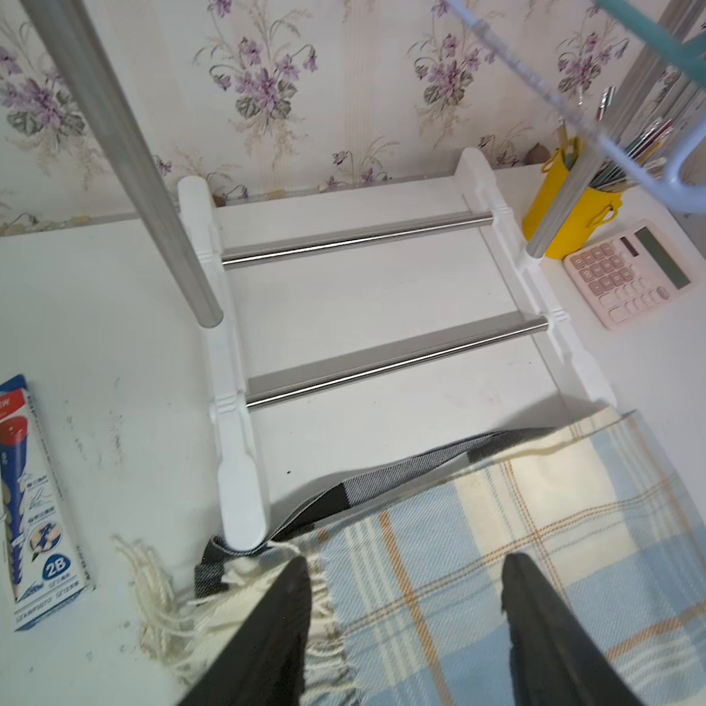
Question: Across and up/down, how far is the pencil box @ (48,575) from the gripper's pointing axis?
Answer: 28.0 centimeters to the left / 19.5 centimeters down.

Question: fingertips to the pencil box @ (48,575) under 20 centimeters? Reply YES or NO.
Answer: NO.

